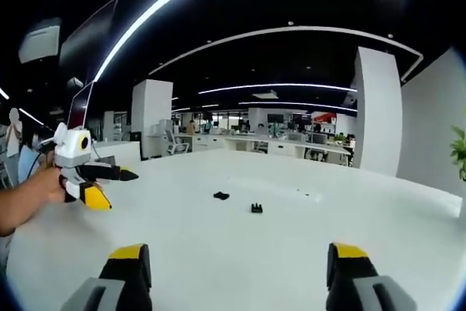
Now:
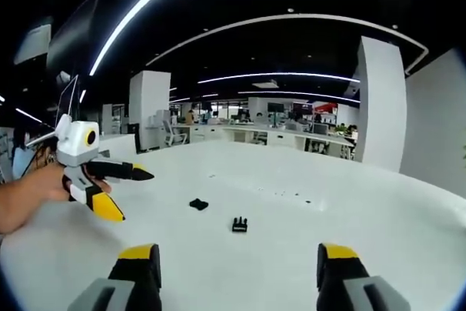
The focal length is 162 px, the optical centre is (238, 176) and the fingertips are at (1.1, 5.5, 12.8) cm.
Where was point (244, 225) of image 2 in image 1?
[260, 210]
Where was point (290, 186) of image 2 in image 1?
[293, 188]
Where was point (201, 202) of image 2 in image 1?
[222, 195]
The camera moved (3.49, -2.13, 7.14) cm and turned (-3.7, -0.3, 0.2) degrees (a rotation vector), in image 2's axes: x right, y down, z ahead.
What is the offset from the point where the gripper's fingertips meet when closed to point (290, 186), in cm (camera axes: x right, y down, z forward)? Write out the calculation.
Match in image 1: (293, 188)
Lens distortion: small
Corrected for the turn = (293, 188) rotated by (3.7, 0.3, -0.2) degrees = (294, 177)
Parallax in y = 177 − 186 = -9 px, too small to triangulate
Estimated depth ≈ 35.7 cm
Right of the camera ≈ 11.9 cm
Down from the camera ≈ 2.4 cm
Offset = (right, down, depth) − fingertips = (11.9, 2.4, 35.7) − (1.1, 5.5, 12.8) = (10.8, -3.1, 22.9) cm
If I closed now, would that point be between the fingertips? no
